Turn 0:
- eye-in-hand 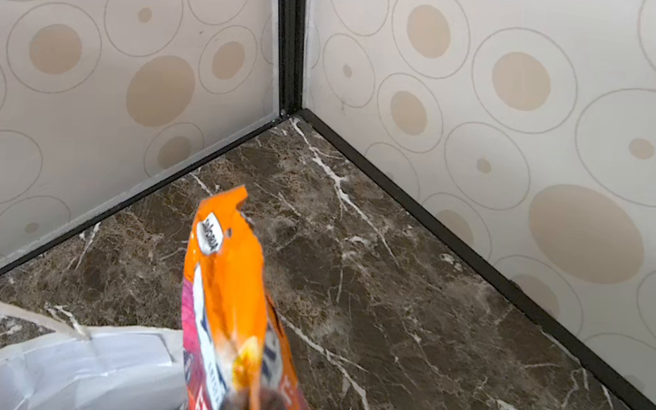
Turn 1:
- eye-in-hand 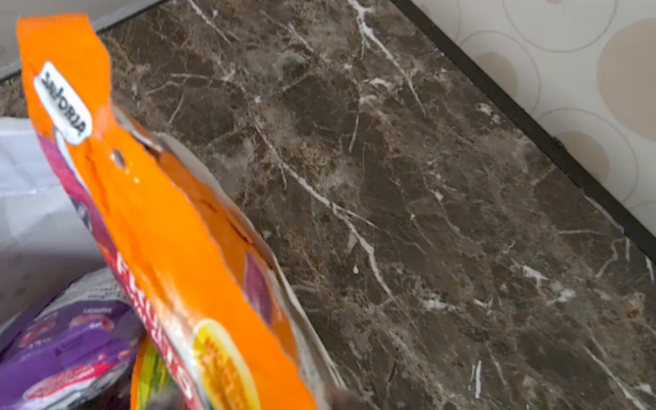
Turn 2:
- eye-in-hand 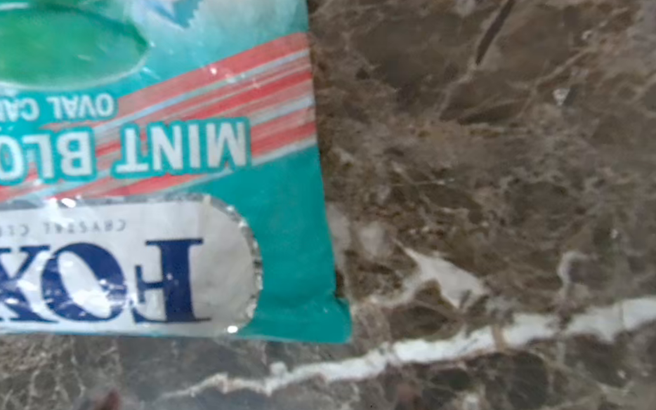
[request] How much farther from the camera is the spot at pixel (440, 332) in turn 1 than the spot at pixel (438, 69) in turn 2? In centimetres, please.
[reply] 29.5 centimeters.
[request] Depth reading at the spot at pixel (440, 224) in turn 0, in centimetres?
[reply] 66.6 centimeters.
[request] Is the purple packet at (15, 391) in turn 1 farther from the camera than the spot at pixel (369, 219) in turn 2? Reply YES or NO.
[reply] YES.
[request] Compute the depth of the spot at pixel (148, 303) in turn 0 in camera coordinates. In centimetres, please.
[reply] 53.6 centimeters.
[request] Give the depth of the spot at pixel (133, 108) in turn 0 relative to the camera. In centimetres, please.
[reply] 60.0 centimeters.
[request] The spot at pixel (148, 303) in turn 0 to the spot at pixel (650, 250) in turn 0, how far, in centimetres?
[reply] 50.2 centimeters.
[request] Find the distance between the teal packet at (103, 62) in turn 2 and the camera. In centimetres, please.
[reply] 9.7 centimeters.
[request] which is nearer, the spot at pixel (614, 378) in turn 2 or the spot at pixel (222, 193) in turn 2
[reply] The spot at pixel (222, 193) in turn 2.
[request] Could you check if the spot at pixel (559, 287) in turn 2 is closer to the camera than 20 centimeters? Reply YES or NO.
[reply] YES.
